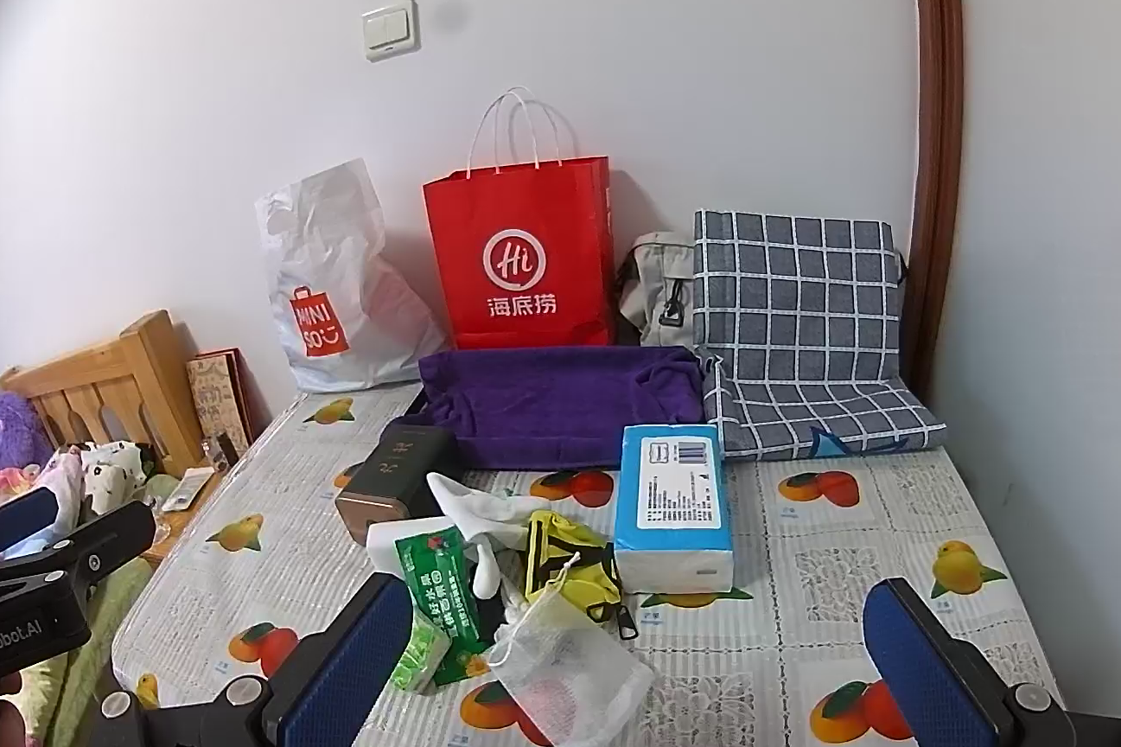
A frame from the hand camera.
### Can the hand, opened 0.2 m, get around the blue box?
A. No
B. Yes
B. Yes

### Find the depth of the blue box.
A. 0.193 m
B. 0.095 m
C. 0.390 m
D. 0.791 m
C. 0.390 m

